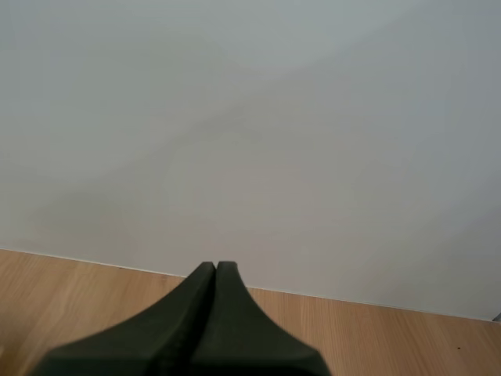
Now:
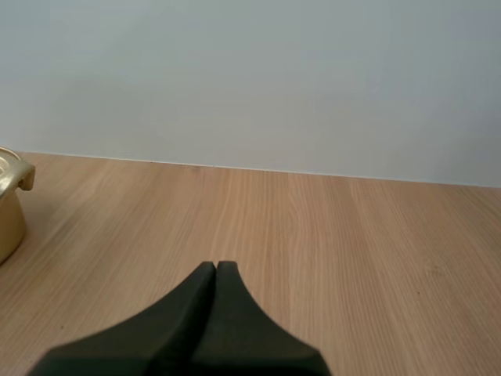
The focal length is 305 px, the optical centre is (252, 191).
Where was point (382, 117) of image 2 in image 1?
[331, 258]
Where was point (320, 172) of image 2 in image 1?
[276, 287]
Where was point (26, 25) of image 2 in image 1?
[1, 163]
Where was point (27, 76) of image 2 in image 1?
out of view
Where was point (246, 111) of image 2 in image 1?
[212, 243]
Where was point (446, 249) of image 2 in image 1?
out of view
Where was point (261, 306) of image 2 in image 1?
out of view
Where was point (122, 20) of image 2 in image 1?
[97, 171]
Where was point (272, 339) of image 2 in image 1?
on the gripper
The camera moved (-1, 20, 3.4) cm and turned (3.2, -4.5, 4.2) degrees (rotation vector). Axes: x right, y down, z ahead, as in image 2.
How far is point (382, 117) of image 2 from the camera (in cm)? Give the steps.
Match in image 1: (331, 258)
Lens distortion: small
Corrected for the turn = (331, 258) rotated by (-3.2, 4.5, -4.2) degrees = (364, 271)
Parallax in y = 271 - 117 = 154 px
Pixels from centre = 271 - 191 = 80 px
Depth = (focal length * move down - pixels from centre * move ahead) / parallax = (305 * 20 - 80 * 3.4) / 154 = (6100 - 272) / 154 = 5828 / 154 = 37.8 cm
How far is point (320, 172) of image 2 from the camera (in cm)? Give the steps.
Match in image 1: (276, 287)
Lens distortion: small
Corrected for the turn = (276, 287) rotated by (-3.2, 4.5, -4.2) degrees = (309, 304)
Parallax in y = 304 - 172 = 132 px
Pixels from centre = 304 - 191 = 113 px
Depth = (focal length * move down - pixels from centre * move ahead) / parallax = (305 * 20 - 113 * 3.4) / 132 = (6100 - 384.2) / 132 = 5715.8 / 132 = 43.3 cm
